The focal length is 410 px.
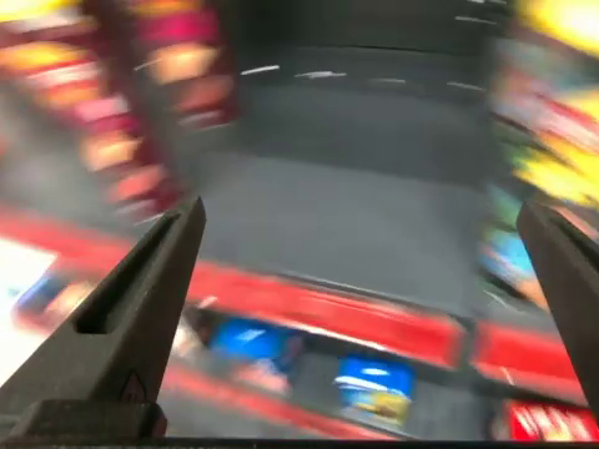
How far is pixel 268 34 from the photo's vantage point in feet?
1.90

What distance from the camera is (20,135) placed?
0.57 m

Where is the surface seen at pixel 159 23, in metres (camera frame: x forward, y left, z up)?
(0.423, 0.141, 0.204)

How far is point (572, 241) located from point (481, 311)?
21.4 centimetres

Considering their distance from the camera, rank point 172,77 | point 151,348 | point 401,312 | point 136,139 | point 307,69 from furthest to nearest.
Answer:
point 307,69, point 172,77, point 136,139, point 401,312, point 151,348

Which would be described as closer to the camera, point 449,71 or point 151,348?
point 151,348

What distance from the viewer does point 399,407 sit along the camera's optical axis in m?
0.53

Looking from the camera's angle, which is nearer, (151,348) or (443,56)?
(151,348)

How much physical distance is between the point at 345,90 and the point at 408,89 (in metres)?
0.08

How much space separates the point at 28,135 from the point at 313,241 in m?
0.45

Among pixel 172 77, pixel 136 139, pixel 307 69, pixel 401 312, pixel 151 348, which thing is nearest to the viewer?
pixel 151 348

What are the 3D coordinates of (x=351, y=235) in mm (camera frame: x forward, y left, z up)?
(365, -47, -10)

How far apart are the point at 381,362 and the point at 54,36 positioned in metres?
0.48

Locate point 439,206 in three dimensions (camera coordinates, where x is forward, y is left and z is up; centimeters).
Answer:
(36.6, -13.0, 1.7)

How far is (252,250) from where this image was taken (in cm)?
37.4

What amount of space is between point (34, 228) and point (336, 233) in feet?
1.04

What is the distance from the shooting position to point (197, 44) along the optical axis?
0.45m

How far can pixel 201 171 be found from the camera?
45.7 cm

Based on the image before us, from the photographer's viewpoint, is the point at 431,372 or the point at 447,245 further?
the point at 431,372

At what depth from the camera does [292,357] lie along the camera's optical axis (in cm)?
64.1

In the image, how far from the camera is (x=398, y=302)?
0.32m

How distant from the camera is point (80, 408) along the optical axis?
0.209ft

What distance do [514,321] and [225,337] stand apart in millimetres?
444
